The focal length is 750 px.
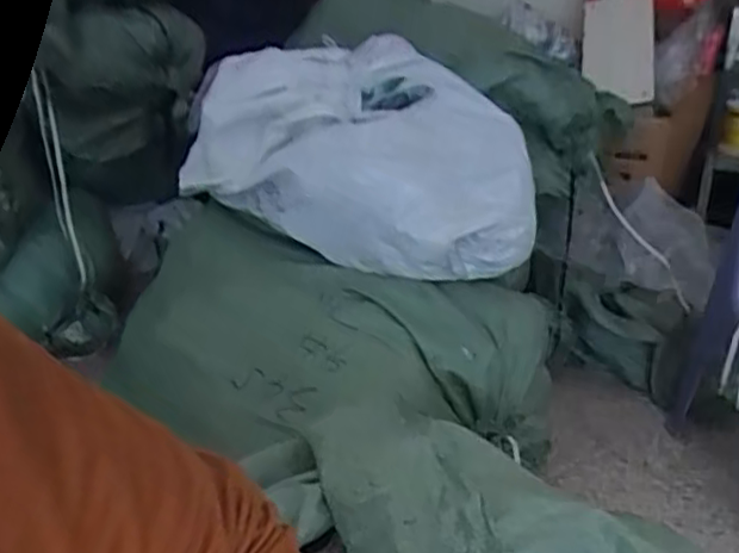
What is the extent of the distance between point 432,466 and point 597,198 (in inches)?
41.93

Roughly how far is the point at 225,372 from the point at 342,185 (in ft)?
1.136

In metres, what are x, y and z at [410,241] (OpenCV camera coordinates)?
(0.065, -0.056, 1.180)

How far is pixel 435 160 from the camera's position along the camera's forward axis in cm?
123.0

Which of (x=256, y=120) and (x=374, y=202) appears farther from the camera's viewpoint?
(x=256, y=120)

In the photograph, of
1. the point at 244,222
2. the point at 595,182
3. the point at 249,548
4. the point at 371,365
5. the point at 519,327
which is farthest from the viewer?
the point at 595,182

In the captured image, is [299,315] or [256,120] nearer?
[299,315]

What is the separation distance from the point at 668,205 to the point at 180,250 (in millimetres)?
1099

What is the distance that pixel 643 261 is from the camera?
63.62 inches

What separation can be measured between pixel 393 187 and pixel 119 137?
3.271 ft

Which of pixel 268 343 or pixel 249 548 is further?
pixel 268 343

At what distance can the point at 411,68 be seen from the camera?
1447 millimetres

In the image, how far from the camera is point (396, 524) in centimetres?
64.9

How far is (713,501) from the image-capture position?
122.6cm

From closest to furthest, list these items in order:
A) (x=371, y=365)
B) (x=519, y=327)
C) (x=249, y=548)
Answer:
(x=249, y=548) → (x=371, y=365) → (x=519, y=327)

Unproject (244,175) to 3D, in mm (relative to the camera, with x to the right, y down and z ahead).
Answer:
(-213, -172, 1272)

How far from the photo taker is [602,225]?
1688 mm

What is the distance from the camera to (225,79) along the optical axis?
1.423m

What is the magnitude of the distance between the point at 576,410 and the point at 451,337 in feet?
1.706

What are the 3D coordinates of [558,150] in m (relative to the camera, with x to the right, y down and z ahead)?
(0.415, -0.276, 1.636)

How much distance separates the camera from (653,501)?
1.255 meters

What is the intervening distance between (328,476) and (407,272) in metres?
0.553

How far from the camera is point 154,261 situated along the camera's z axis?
6.661 feet
